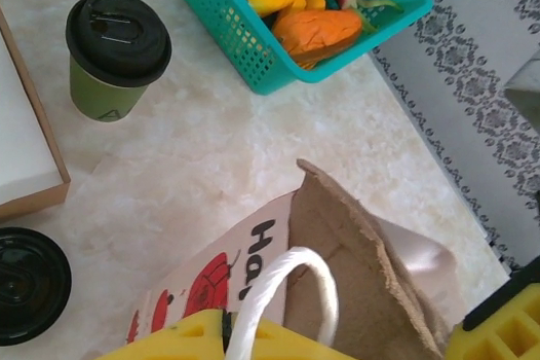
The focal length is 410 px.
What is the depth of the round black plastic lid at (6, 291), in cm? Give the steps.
Real span ≈ 8.8 cm
Edge pixels: (6, 228), (6, 345)
Span in the image = 345 − 228 = 117 px
Depth = focal length × real span / span in the image = 410 × 8.8 / 117 = 30.8 cm
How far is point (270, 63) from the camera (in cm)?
46.1
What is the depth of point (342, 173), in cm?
55.2
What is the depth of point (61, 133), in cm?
40.6
